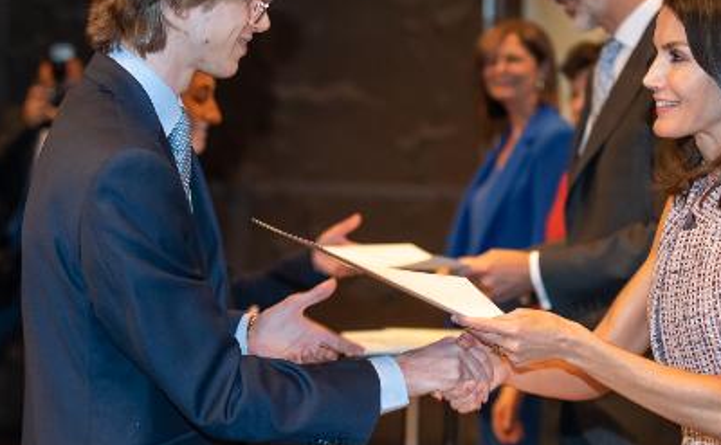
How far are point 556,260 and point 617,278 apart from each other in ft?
0.58

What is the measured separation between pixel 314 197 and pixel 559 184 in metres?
2.18

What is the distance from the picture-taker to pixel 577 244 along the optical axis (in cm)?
341

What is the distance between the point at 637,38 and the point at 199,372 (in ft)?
5.94

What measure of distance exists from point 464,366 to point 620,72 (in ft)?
3.57

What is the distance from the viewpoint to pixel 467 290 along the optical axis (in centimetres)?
241

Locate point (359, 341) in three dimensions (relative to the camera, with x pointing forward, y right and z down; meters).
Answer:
(3.79, 0.00, 0.30)

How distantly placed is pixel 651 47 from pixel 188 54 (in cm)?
135

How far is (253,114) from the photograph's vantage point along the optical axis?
6930mm

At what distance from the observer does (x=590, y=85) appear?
3.73 metres

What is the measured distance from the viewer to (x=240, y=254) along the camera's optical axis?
705 cm

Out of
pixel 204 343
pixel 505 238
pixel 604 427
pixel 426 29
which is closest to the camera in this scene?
pixel 204 343

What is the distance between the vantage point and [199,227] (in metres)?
2.49

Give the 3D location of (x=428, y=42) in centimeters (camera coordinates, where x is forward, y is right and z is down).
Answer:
(691, 31, -83)

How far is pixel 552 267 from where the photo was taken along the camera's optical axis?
3.38 metres

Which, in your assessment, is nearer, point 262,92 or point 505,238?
point 505,238

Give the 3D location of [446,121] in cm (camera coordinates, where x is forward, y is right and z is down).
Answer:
(693, 39, -46)

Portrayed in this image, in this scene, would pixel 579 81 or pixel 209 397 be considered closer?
pixel 209 397

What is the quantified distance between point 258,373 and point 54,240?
0.35 meters

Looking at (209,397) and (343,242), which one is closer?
(209,397)

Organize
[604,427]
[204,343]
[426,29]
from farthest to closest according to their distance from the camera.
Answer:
[426,29], [604,427], [204,343]

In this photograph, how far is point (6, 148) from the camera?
613 centimetres

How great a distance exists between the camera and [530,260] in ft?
11.4
